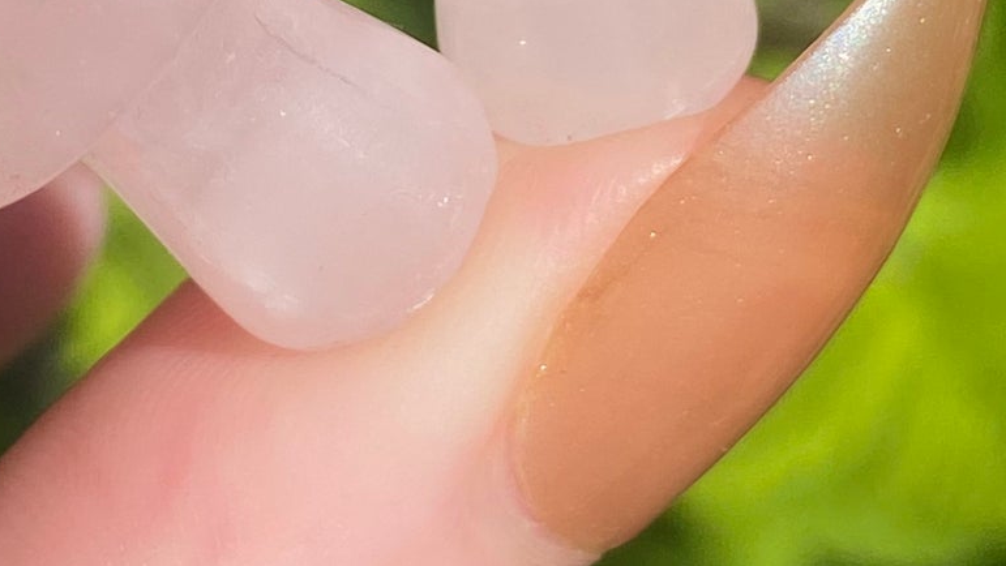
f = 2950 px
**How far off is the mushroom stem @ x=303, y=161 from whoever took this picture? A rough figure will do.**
Roughly 9 cm from the viewpoint.

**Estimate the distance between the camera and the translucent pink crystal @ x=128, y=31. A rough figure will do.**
9 cm.

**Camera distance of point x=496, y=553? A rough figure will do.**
It's 9 cm away.

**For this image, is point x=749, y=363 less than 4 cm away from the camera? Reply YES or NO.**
NO

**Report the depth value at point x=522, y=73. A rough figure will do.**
9 cm, roughly.

